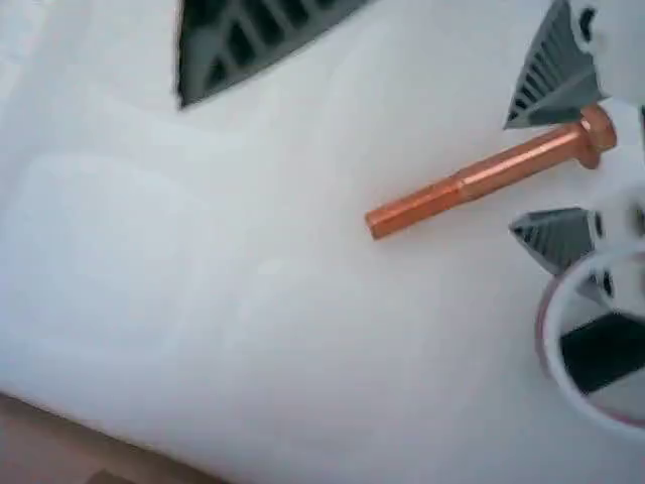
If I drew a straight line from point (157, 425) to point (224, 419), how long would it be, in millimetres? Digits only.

39

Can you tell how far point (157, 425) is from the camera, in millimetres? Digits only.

275

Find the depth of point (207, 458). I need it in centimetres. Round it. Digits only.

27

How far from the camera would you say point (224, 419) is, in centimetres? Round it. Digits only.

28

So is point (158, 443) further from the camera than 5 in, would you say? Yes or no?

yes

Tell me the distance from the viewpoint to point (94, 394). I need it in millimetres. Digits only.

276

